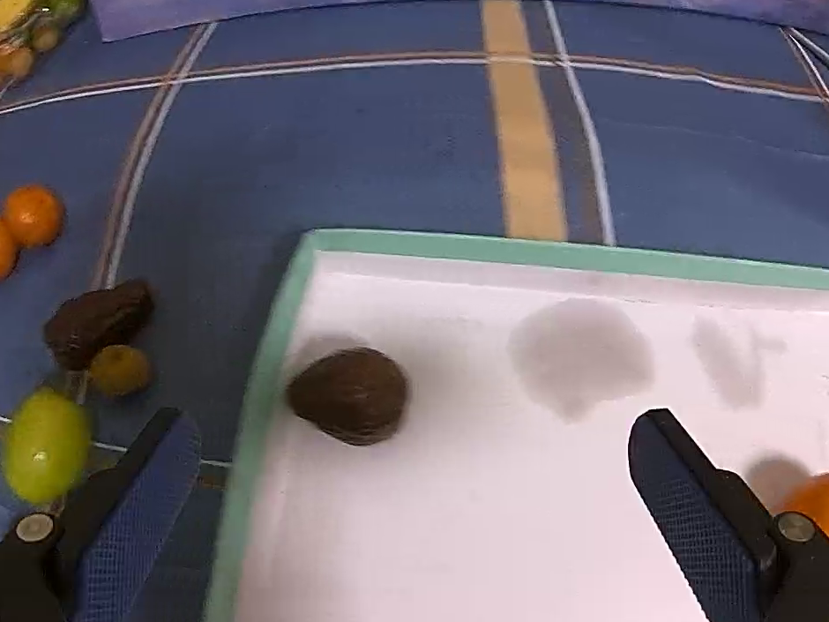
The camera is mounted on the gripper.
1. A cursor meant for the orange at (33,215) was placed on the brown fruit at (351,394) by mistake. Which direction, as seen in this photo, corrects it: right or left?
left
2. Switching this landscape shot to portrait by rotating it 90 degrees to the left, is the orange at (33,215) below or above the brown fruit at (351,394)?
below
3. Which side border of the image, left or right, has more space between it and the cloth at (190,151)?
right
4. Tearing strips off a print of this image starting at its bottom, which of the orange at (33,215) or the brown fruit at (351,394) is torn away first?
the brown fruit
